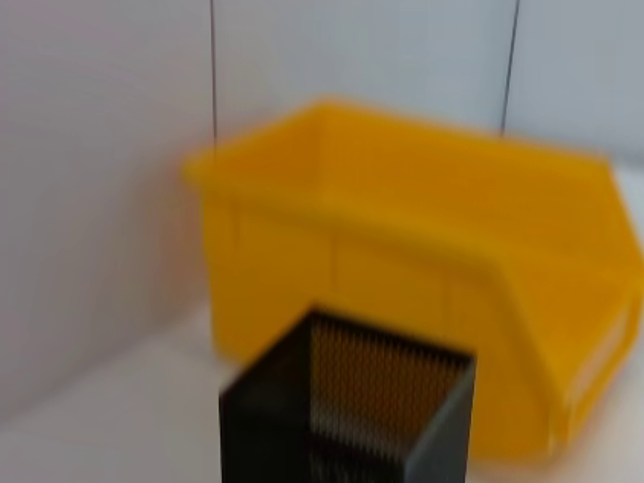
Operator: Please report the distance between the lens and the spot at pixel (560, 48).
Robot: 33.3 in.
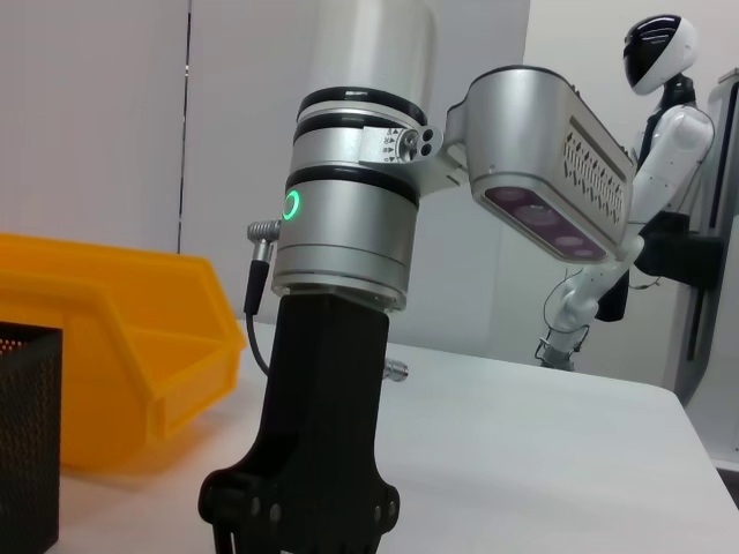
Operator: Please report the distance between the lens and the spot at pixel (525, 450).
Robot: 20.6 in.
